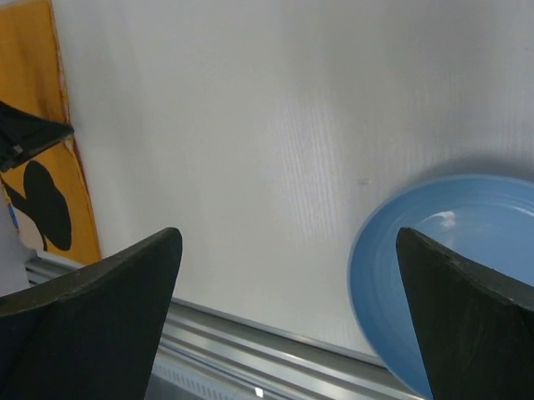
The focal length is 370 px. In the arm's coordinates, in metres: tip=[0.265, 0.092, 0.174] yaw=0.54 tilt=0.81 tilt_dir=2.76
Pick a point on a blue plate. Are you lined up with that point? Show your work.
Blue plate: at (523, 229)
Going straight down, the gripper lands at: (402, 163)
Gap right in the picture ~ 0.087 m
Gap up in the picture ~ -0.036 m
Picture right, in the arm's axes = (cos(yaw), sin(yaw)) = (cos(0.54), sin(0.54)) = (0.858, 0.514)
Picture up, in the arm's axes = (-sin(yaw), cos(yaw)) = (-0.514, 0.858)
Move = gap right * picture right + gap up * picture up = 0.087 * (0.858, 0.514) + (-0.036) * (-0.514, 0.858) = (0.093, 0.014) m
Target = tip + move = (0.265, 0.092) + (0.093, 0.014) = (0.358, 0.106) m
Length of the move = sqrt(0.093**2 + 0.014**2) = 0.094 m
Lined up (within 0.02 m)? 0.094 >= 0.02, so no
